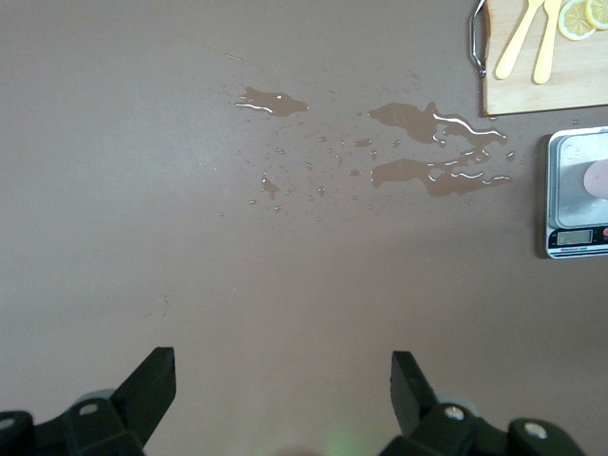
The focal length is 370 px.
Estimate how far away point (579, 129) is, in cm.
55.0
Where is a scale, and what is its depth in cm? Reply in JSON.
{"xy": [577, 161], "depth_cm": 55.1}
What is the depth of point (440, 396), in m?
0.671
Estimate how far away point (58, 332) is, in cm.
67.4
